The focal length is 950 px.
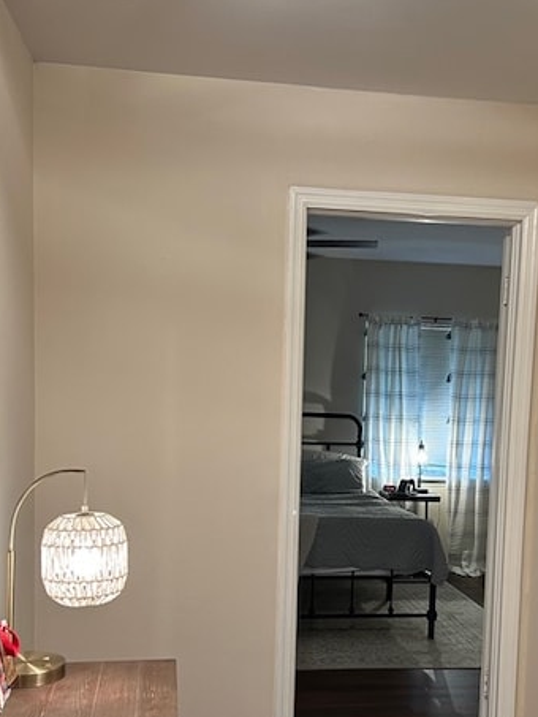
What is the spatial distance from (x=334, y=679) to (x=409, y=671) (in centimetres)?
42

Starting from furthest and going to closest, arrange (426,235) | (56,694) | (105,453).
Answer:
1. (426,235)
2. (105,453)
3. (56,694)

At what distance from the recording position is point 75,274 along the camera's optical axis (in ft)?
10.6

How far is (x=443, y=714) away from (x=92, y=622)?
67.9 inches

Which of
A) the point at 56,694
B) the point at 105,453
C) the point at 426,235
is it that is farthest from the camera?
the point at 426,235

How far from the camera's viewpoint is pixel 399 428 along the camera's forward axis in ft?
24.7

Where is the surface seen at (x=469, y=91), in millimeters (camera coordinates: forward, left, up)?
(3225, -665, 876)

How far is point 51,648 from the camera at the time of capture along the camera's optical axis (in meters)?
3.21

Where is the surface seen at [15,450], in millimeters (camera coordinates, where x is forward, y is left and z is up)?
(2799, 730, -269)

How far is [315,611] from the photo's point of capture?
5804 millimetres

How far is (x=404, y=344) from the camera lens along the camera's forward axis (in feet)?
24.8

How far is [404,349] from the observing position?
7557 mm

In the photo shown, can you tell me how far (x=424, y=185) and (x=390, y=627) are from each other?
3155mm

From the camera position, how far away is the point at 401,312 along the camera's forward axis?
301 inches

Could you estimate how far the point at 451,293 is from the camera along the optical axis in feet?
25.4

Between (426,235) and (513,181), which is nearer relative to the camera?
(513,181)

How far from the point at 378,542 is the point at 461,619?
0.89 meters

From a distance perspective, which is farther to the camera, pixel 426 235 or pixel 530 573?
pixel 426 235

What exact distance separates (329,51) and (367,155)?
0.48 m

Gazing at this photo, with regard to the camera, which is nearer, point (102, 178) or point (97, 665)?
point (97, 665)

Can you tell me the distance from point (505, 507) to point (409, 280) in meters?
4.52

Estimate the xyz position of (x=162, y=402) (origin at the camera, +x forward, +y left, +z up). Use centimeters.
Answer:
(325, 36, -15)

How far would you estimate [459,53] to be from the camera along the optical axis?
2853 mm
